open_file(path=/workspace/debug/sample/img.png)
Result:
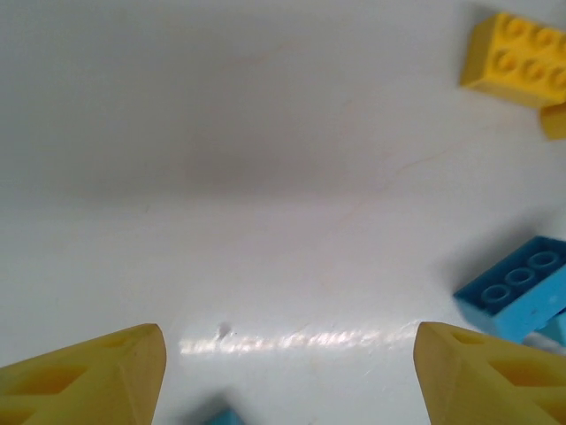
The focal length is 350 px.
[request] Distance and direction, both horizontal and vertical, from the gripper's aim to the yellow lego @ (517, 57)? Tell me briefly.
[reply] That's 4.3 inches right and 2.6 inches up.
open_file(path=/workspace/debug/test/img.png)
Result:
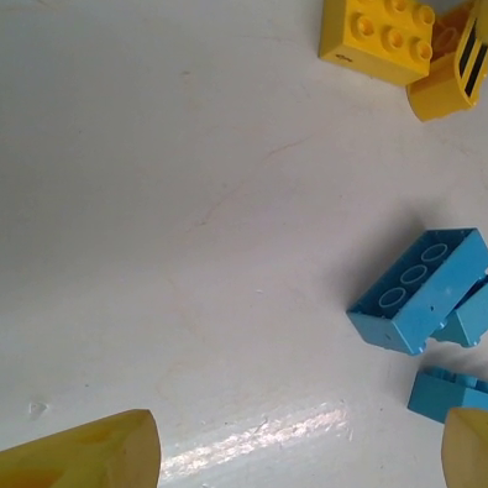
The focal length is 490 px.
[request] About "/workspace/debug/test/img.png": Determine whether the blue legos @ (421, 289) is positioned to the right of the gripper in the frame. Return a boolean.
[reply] true
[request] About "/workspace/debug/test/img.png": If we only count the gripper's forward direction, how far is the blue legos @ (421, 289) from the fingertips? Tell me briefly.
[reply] Approximately 4.2 inches.
